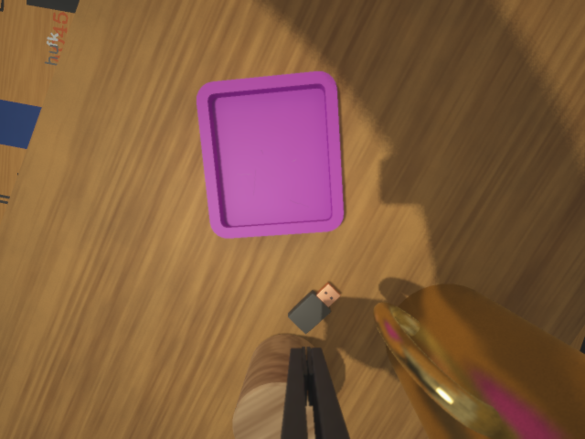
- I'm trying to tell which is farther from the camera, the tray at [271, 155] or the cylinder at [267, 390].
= tray
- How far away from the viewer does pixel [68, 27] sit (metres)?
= 0.169
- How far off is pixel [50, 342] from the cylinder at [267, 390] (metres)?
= 0.182
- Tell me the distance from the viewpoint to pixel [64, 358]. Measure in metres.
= 0.197
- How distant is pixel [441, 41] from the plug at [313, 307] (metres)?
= 0.190
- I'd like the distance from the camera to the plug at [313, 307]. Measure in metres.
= 0.176
